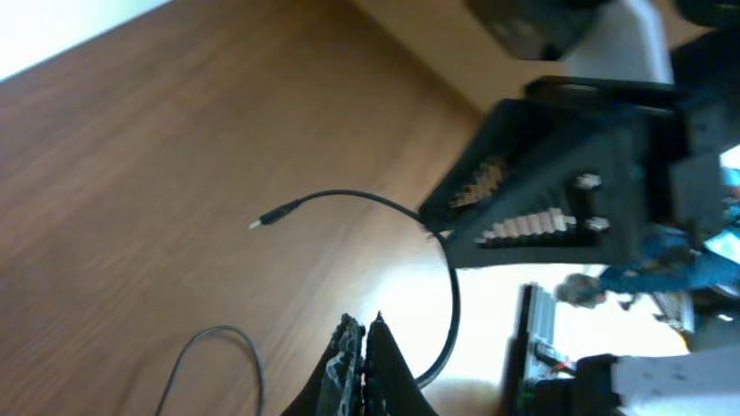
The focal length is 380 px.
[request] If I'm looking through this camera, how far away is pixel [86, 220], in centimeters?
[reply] 38 cm
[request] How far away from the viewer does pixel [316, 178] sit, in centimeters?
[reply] 54 cm
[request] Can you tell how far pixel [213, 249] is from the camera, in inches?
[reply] 17 in
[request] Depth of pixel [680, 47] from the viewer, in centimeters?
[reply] 16 cm
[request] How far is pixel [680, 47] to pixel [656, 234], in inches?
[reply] 3 in
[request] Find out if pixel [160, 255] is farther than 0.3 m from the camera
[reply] Yes
